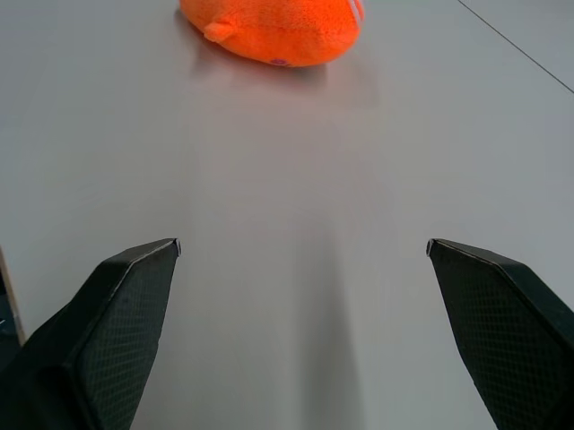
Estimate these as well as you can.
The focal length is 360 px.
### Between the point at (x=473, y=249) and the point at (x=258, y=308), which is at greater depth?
point at (x=258, y=308)

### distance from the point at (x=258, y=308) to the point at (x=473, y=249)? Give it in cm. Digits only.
7.7

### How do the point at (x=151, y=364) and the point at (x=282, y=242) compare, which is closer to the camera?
point at (x=151, y=364)

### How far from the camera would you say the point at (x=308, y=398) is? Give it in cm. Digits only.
12.0

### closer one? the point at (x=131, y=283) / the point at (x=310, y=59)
point at (x=131, y=283)

